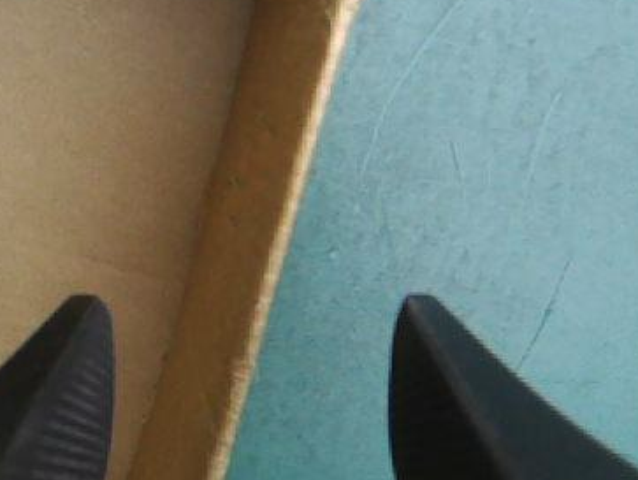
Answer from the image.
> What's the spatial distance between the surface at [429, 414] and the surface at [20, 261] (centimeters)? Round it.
Somewhere around 17cm.
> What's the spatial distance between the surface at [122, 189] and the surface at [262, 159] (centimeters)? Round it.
Somewhere around 8cm.
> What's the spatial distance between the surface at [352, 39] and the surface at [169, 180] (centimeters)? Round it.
Somewhere around 7cm.
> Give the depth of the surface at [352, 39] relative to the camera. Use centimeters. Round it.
I'd say 26cm.
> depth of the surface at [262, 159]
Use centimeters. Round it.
19cm, roughly.
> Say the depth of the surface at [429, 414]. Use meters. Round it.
It's roughly 0.11m from the lens.
